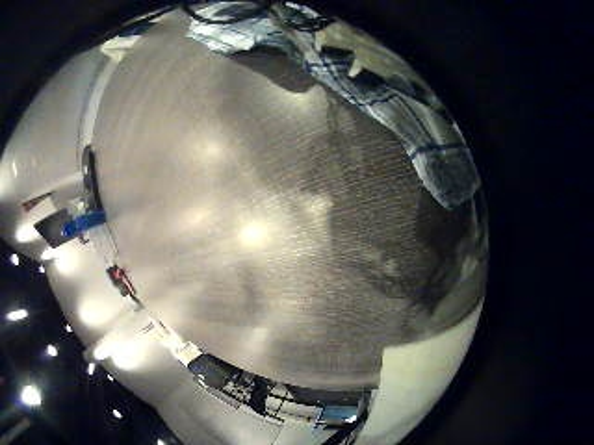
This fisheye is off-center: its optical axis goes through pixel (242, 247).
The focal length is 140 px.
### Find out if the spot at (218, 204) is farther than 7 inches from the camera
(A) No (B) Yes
A

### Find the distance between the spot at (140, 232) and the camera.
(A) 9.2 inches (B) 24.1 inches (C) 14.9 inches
A

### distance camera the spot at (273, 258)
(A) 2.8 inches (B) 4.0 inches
B

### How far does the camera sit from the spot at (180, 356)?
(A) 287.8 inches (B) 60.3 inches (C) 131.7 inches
B

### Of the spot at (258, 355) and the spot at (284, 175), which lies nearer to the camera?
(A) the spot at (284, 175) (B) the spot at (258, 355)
A

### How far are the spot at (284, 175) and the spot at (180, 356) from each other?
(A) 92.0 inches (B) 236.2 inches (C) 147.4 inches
A

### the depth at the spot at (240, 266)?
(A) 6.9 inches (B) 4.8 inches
B

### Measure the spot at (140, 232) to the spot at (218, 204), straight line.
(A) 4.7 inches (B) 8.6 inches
B

